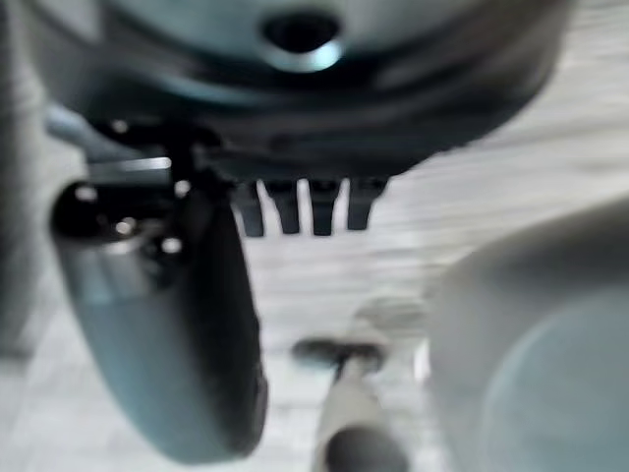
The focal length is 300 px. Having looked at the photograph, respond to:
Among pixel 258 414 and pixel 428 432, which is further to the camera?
pixel 428 432

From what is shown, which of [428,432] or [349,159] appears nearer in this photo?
[349,159]

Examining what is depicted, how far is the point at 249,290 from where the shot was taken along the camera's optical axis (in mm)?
100

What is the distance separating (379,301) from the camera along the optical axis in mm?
598

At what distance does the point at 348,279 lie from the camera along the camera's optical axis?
616 millimetres

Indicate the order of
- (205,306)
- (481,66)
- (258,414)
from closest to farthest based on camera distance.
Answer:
1. (481,66)
2. (205,306)
3. (258,414)

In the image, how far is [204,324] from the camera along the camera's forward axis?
0.08m

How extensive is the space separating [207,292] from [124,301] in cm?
1.8

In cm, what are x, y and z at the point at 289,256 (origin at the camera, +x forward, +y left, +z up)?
(64.4, 5.2, -2.1)

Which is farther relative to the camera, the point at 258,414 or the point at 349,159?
the point at 258,414

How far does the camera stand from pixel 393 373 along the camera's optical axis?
1.896ft

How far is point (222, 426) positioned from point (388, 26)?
11.3cm

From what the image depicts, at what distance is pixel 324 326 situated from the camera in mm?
618

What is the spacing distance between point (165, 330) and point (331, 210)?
8.6 cm

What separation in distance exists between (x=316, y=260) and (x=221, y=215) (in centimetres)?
55.3

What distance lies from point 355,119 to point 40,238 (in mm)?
1023

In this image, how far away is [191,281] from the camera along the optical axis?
0.07 metres

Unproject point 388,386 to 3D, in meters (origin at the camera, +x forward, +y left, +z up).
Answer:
(0.578, -0.146, -0.273)

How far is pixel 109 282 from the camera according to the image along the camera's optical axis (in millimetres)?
67

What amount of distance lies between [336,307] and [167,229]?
0.57 meters

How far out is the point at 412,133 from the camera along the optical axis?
62 mm

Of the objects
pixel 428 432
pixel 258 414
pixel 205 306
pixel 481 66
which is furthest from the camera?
pixel 428 432

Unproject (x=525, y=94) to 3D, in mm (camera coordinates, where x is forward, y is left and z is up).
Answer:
(63, -45, 32)
